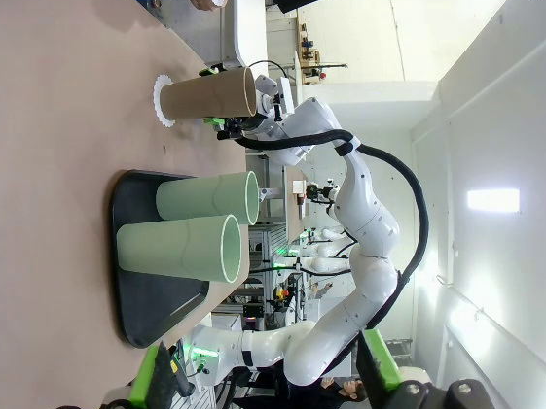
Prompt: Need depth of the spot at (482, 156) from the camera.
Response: 310.2 centimeters, roughly.

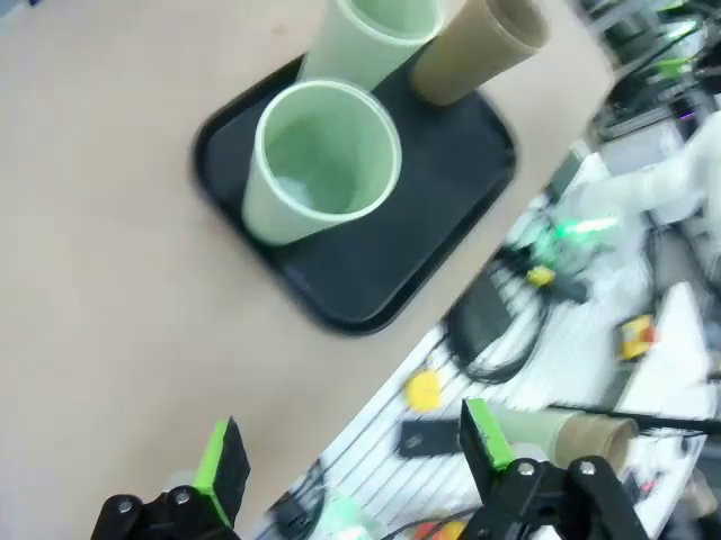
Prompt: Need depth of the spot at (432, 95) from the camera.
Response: 43.2 centimeters, roughly.

